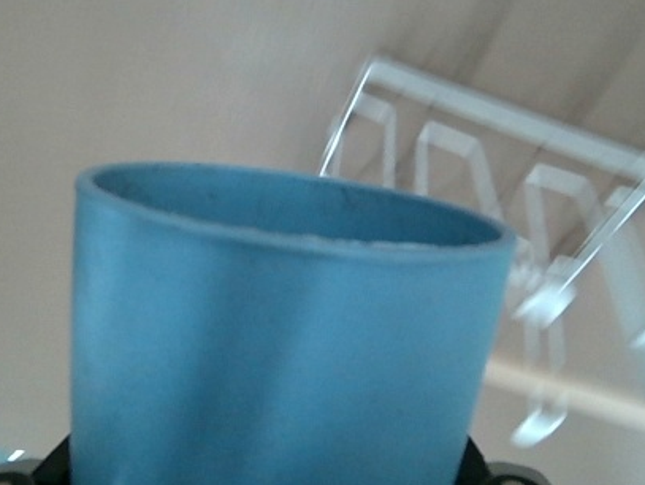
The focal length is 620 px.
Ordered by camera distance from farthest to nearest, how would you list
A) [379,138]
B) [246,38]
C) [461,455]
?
[379,138], [246,38], [461,455]

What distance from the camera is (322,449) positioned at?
0.106 meters

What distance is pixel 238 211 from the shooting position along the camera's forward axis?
0.159m

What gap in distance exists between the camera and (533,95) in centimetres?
41.7

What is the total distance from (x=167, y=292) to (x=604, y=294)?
1.699ft

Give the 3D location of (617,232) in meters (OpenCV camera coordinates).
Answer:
(0.232, -0.008, 0.486)

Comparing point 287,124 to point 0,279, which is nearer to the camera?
point 287,124

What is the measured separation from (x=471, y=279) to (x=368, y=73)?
1.100ft

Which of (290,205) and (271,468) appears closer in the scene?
(271,468)

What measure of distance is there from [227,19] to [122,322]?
34.2 centimetres

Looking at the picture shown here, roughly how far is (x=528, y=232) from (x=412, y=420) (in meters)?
0.417

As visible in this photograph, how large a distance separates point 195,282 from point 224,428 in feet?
0.086

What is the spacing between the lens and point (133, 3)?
1.322 ft

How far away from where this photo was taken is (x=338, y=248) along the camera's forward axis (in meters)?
0.093

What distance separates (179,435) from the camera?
0.346 feet

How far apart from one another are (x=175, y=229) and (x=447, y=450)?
70 millimetres

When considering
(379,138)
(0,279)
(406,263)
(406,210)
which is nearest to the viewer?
(406,263)

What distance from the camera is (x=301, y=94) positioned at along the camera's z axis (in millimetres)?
436

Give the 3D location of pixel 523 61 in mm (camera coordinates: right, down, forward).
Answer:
(133, -120, 401)

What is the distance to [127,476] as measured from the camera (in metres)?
0.111

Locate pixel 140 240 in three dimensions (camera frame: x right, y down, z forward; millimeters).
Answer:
(-28, 0, 93)

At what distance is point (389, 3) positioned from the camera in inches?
15.15

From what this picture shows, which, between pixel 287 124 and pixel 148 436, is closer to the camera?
pixel 148 436
